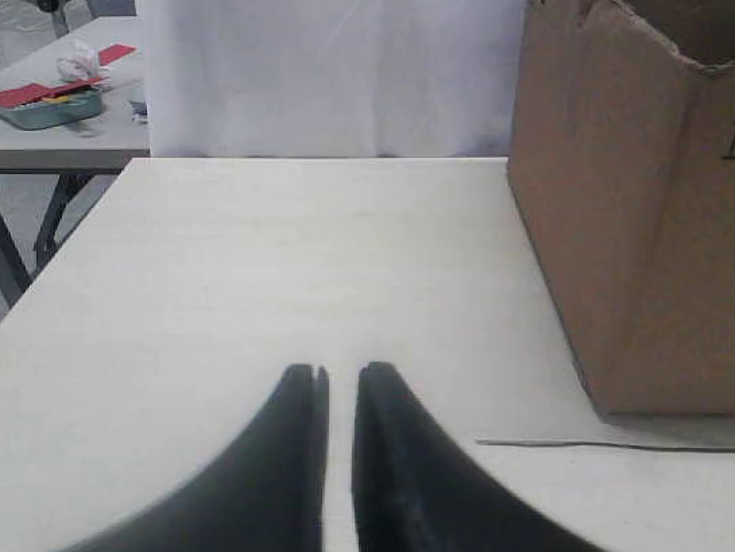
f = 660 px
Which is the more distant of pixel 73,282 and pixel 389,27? pixel 389,27
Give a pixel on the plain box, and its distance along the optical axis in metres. 672,240, 0.292 m
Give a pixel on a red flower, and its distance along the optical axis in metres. not in the image
